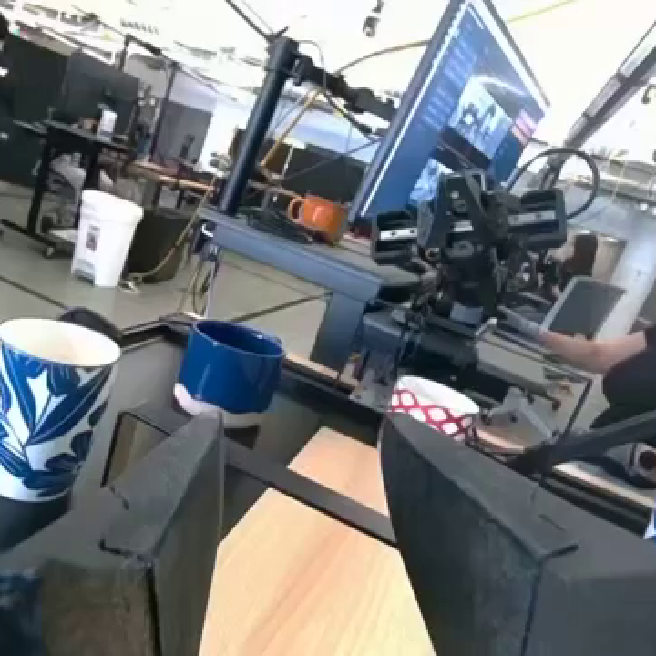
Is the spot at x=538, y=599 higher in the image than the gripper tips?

nope

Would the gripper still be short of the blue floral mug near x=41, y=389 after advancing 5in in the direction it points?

yep

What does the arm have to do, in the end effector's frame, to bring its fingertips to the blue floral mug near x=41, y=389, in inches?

left: 5.5in / down: 4.0in / forward: 9.2in

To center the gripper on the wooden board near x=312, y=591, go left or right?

right

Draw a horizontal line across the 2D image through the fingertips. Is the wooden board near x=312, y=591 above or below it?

below

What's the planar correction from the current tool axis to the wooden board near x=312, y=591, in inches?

right: 0.9in / down: 7.6in

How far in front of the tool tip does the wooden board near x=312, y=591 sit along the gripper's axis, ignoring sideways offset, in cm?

16.3cm

